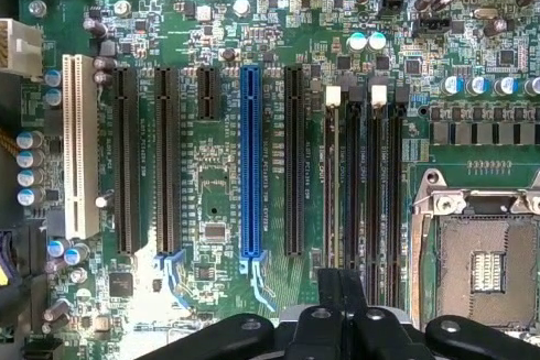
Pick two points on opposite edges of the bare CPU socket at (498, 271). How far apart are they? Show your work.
Real span ~ 4.8 cm
Edges: (439, 271), (536, 272)
Apparent span = sqrt((536 - 439)**2 + (272 - 271)**2) = 97 px
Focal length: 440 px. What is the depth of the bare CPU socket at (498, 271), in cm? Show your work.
Distance = focal length * real span / apparent span = 440 * 4.8 / 97 = 21.8 cm
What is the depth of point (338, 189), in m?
0.213
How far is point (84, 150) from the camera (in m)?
0.201
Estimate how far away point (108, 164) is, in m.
0.214
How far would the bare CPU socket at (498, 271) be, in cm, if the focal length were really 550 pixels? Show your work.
Distance = focal length * real span / apparent span = 550 * 4.8 / 97 = 27.2 cm
